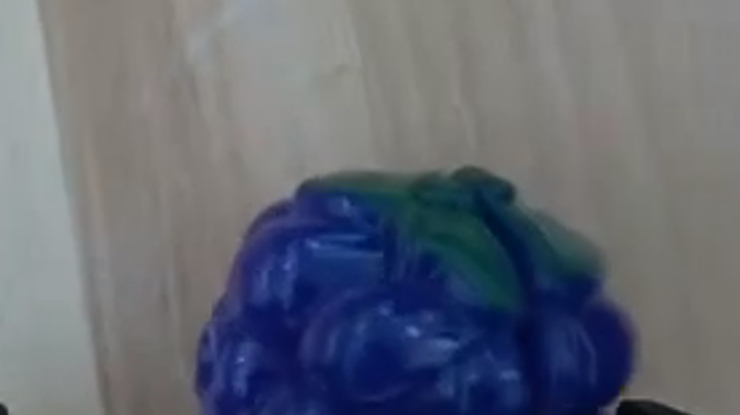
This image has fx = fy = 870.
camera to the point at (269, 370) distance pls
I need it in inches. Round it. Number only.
3
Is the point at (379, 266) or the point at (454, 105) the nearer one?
point at (379, 266)
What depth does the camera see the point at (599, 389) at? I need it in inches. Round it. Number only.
3
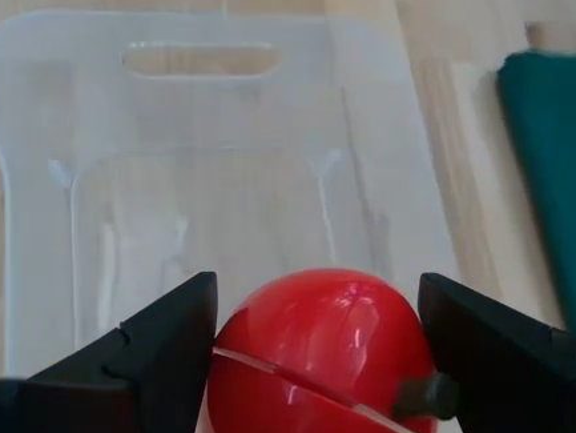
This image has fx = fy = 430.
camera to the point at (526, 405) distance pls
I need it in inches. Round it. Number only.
3
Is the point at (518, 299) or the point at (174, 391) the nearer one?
point at (174, 391)
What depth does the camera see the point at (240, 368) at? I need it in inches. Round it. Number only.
3
